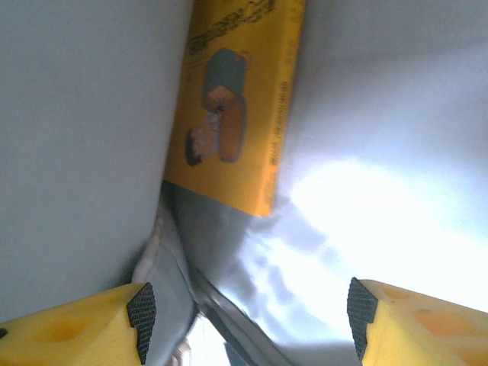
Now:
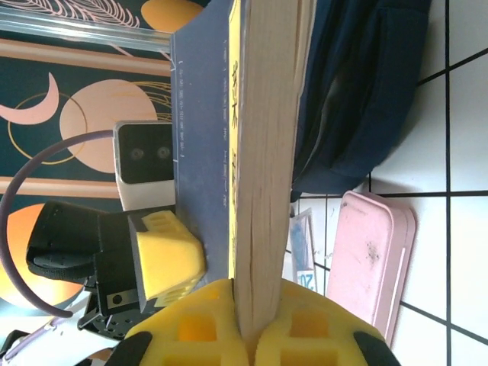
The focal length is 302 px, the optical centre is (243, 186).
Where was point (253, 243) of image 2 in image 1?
moved
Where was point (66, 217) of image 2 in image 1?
moved
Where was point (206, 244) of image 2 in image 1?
moved
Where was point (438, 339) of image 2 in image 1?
out of view
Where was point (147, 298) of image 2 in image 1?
moved
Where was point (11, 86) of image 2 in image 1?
out of view
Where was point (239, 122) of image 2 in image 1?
moved
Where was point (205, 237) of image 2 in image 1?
moved
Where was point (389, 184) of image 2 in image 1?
out of view
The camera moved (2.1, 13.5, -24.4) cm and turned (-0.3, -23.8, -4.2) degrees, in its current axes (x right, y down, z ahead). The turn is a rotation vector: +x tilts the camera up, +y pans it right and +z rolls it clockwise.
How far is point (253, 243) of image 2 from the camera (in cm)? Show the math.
In image 1: it moved, so can't triangulate
Estimated depth ~ 6.3 cm
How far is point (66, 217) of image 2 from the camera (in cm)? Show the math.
In image 1: it moved, so can't triangulate
Estimated depth ~ 25.6 cm
